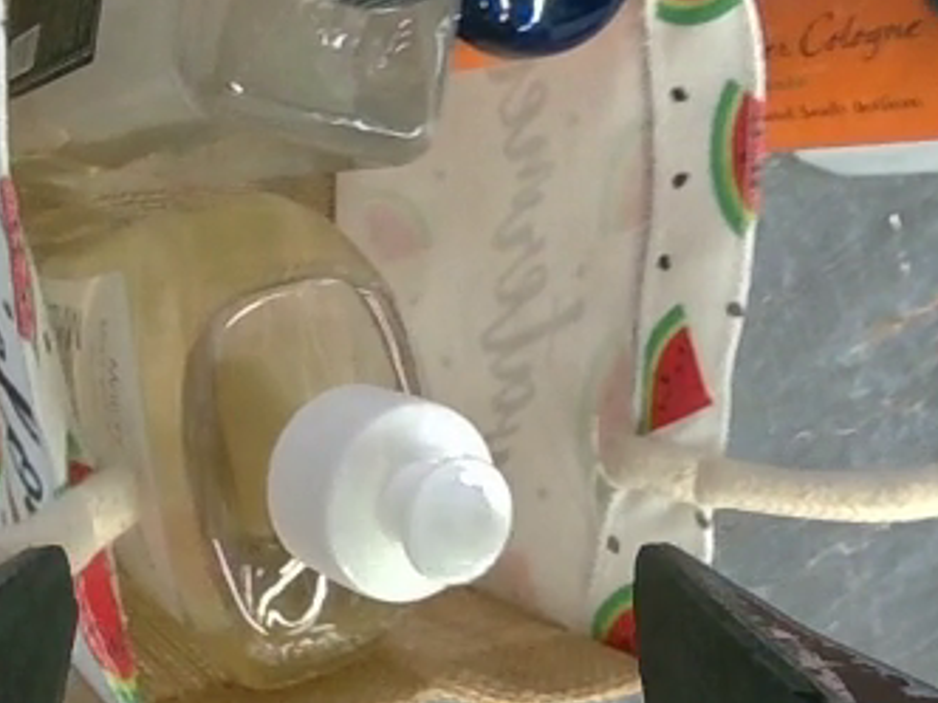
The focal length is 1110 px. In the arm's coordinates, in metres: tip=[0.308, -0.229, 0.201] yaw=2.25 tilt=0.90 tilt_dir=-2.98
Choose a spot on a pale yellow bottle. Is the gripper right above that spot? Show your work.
Pale yellow bottle: pixel (320, 498)
Going straight down, the gripper lands at: (300, 550)
Error right in the picture ~ 0.001 m
Error up in the picture ~ 0.008 m
Picture right, in the arm's axes = (cos(yaw), sin(yaw)) = (cos(2.25), sin(2.25)) = (-0.628, 0.778)
Picture up, in the arm's axes = (-sin(yaw), cos(yaw)) = (-0.778, -0.628)
Move = error right * picture right + error up * picture up = 0.001 * (-0.628, 0.778) + 0.008 * (-0.778, -0.628) = (-0.007, -0.004) m
Target = tip + move = (0.308, -0.229) + (-0.007, -0.004) = (0.301, -0.233) m
Length of the move = sqrt((-0.007)**2 + (-0.004)**2) = 0.008 m
Lined up (within 0.02 m)? 0.008 < 0.02, so yes
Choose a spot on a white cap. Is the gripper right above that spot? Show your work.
White cap: pixel (388, 498)
Going straight down, the gripper lands at: (300, 550)
Error right in the picture ~ 0.008 m
Error up in the picture ~ 0.008 m
Picture right, in the arm's axes = (cos(yaw), sin(yaw)) = (cos(2.25), sin(2.25)) = (-0.628, 0.778)
Picture up, in the arm's axes = (-sin(yaw), cos(yaw)) = (-0.778, -0.628)
Move = error right * picture right + error up * picture up = 0.008 * (-0.628, 0.778) + 0.008 * (-0.778, -0.628) = (-0.011, 0.001) m
Target = tip + move = (0.308, -0.229) + (-0.011, 0.001) = (0.297, -0.228) m
Length of the move = sqrt((-0.011)**2 + 0.001**2) = 0.011 m
Lined up (within 0.02 m)? 0.011 < 0.02, so yes
